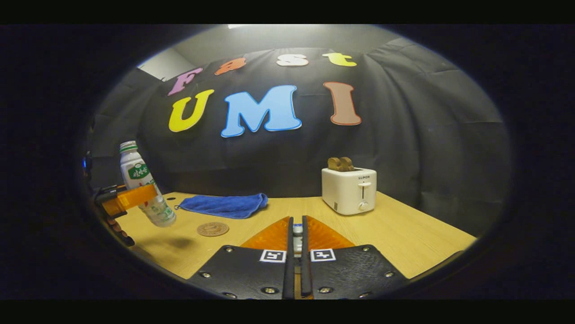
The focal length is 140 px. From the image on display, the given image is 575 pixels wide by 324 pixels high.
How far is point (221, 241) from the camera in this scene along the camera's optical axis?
0.25 metres

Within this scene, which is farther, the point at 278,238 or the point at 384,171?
the point at 384,171

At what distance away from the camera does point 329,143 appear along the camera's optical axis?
0.56 metres

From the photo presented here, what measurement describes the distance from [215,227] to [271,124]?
0.50 meters

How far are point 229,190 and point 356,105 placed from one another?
79.6 cm

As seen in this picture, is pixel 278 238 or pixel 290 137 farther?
pixel 290 137

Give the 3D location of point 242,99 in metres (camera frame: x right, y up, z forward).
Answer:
(-0.220, 0.407, 0.539)

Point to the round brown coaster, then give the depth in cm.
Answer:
(213,229), 30.2 cm

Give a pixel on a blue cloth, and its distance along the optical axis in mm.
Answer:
(222, 204), 449 mm

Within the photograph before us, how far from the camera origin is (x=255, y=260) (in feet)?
0.20

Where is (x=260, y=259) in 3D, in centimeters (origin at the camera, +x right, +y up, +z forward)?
(-1.6, -5.8, 6.2)

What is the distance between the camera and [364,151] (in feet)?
1.85

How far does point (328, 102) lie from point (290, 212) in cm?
56.6

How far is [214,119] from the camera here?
0.55 metres

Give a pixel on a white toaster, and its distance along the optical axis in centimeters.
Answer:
(349,190), 36.4 centimeters

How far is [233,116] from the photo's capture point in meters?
0.55

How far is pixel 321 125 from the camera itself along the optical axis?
55.4cm

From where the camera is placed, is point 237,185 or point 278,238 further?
point 237,185

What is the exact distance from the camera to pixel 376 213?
0.34 meters

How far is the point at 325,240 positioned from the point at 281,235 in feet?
0.12
